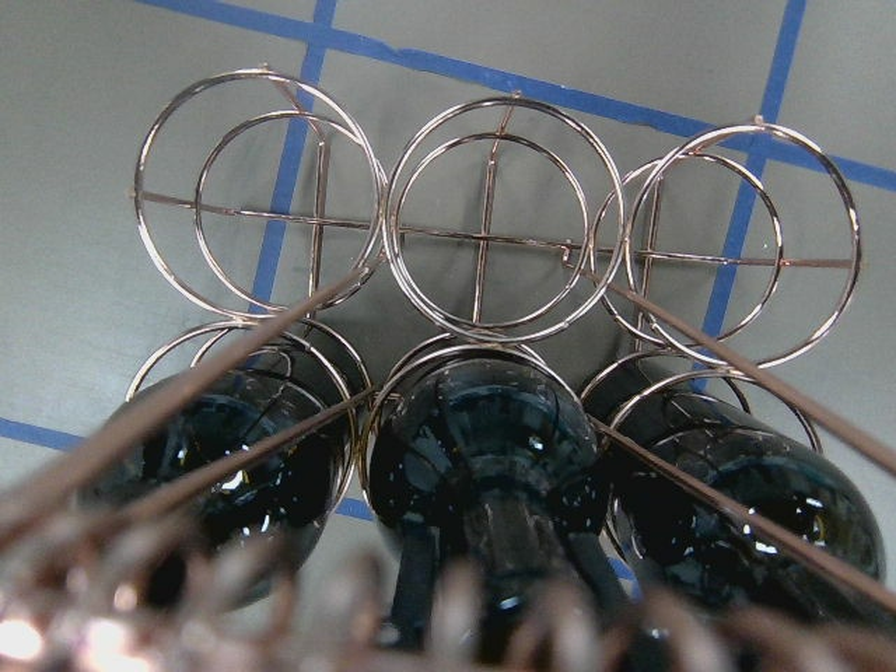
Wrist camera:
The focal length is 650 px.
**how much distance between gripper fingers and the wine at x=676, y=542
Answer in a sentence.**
From the fingertips, the distance to the wine at x=676, y=542 comes to 68 millimeters.

